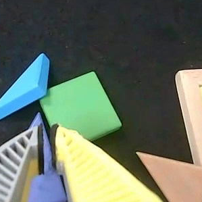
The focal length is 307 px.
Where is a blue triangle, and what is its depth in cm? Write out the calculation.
Location: (23, 90)
Opposite edges: (3, 118), (49, 67)
Apparent size = √((49 − 3)² + (118 − 67)²) = 69 px
True size ≈ 3.9 cm
Distance from the camera = focal length × true size / apparent size = 307 × 3.9 / 69 = 17.4 cm
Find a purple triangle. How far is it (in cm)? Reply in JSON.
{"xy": [44, 189], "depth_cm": 14.9}
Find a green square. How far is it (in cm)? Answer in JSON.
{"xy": [80, 105], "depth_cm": 16.7}
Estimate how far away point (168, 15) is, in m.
0.203
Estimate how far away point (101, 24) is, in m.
0.200
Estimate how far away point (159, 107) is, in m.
0.177
